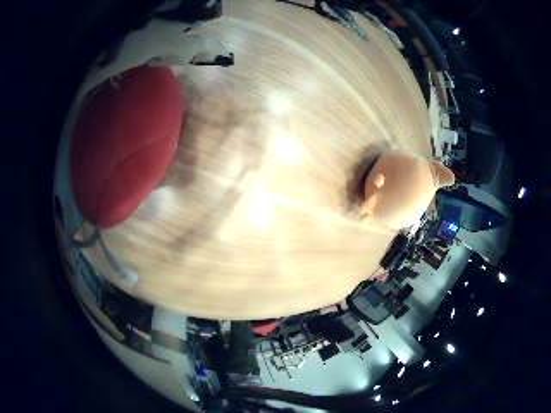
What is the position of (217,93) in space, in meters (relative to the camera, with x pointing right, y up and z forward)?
(-0.061, 0.083, 0.087)

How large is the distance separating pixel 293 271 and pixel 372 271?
563 millimetres

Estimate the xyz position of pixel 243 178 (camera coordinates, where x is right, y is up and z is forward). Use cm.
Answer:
(-4.2, 1.0, 12.0)

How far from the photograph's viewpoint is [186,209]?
0.353 feet

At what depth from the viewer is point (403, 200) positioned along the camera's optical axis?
4.57 inches

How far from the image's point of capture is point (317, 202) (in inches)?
6.34

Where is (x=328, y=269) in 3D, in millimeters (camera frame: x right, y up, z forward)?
(82, -163, 230)

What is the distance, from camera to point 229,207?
0.406 ft

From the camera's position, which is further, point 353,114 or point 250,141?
point 353,114

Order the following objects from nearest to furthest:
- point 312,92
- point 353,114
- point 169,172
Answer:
1. point 169,172
2. point 312,92
3. point 353,114

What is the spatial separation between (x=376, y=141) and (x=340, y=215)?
0.13 metres

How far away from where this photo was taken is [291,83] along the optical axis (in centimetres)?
10.5

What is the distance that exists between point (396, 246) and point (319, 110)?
26.86 inches

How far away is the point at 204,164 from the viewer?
4.04 inches

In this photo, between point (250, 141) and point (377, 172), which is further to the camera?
point (377, 172)

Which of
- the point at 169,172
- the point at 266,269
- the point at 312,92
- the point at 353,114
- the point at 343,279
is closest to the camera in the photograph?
the point at 169,172

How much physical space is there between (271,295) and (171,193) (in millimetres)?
234

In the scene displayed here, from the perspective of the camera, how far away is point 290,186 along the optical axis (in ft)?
0.46

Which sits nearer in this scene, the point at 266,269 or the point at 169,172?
the point at 169,172

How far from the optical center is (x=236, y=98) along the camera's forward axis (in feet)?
0.31

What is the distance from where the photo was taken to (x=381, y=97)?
14.6cm

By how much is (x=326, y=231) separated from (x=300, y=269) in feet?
0.27

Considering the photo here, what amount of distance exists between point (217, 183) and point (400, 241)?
72.6cm
